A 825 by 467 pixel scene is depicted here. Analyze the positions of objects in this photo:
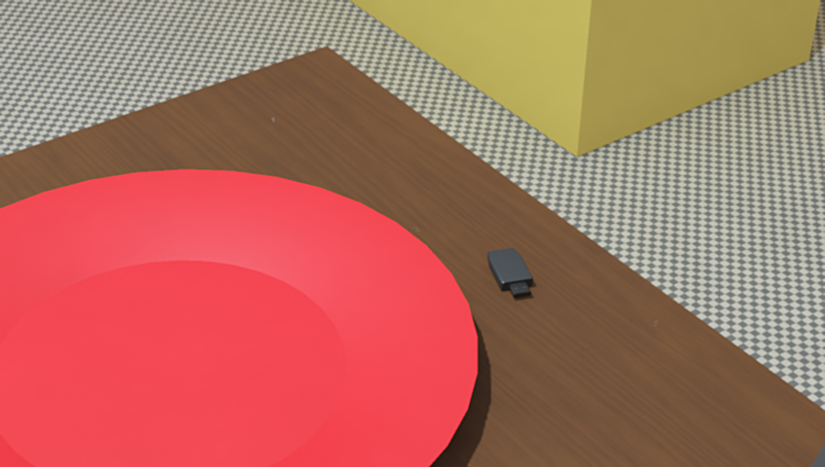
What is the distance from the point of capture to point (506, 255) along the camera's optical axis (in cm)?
70.2

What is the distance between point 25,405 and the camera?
62.1 centimetres

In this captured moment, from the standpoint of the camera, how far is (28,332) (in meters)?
0.66

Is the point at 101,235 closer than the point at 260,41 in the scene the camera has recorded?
Yes

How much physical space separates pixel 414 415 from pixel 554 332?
0.292 feet

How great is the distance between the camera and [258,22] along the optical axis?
2748 mm

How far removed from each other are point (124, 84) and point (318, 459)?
6.741 ft

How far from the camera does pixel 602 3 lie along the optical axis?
7.501ft

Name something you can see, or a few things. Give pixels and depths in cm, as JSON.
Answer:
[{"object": "plug", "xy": [510, 271], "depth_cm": 69.3}]

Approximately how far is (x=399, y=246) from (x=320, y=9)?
2.14 metres

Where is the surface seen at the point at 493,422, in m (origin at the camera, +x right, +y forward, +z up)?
(0.031, 0.624, -0.073)

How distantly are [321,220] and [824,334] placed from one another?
59.69 inches

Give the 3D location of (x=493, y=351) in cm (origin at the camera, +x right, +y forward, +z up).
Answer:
(3.3, 65.8, -4.8)

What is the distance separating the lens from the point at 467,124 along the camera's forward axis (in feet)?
8.20

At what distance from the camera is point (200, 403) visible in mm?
624

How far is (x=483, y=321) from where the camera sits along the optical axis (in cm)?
67.4

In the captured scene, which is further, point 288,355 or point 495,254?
point 495,254

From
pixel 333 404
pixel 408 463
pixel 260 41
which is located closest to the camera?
pixel 408 463
